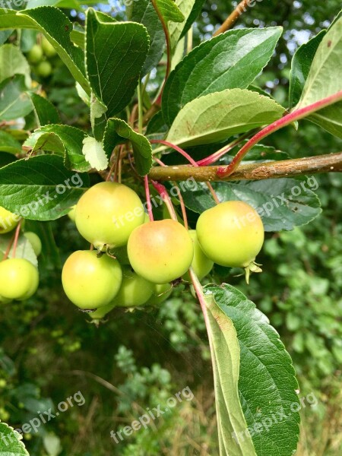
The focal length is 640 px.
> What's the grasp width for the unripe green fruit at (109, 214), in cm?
2.9 cm.
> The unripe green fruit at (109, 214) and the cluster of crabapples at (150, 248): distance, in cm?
2.3 cm.
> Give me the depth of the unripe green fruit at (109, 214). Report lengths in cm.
27.2 cm.
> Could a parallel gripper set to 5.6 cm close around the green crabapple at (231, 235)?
Yes.
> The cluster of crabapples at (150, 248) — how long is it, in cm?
8.7 cm.
